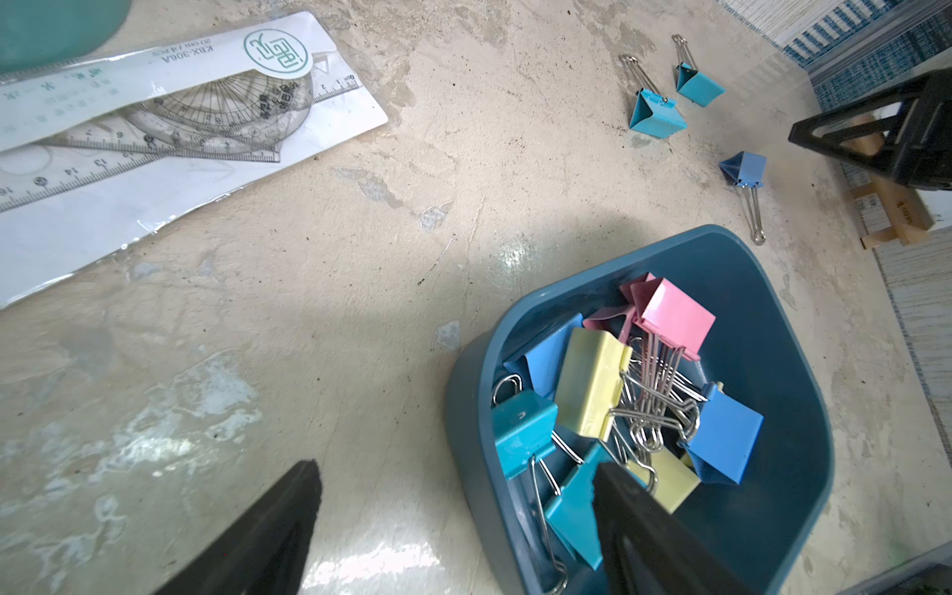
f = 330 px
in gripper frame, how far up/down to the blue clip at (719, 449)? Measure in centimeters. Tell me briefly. Shift 8.6 centimeters down.
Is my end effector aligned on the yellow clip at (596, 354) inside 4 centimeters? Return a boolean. false
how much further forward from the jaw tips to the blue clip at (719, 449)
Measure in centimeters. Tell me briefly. Looks like 7.8 centimeters.
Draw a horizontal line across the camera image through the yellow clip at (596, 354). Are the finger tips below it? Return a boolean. True.
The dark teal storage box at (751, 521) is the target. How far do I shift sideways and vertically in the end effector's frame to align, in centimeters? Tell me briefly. Move the gripper 16.1 centimeters right and 10.5 centimeters down.
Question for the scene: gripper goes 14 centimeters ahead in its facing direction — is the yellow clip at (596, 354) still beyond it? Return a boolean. false
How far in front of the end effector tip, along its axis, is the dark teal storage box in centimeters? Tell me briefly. Something like 4.9 centimeters.
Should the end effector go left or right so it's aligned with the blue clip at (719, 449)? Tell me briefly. Easy: right.
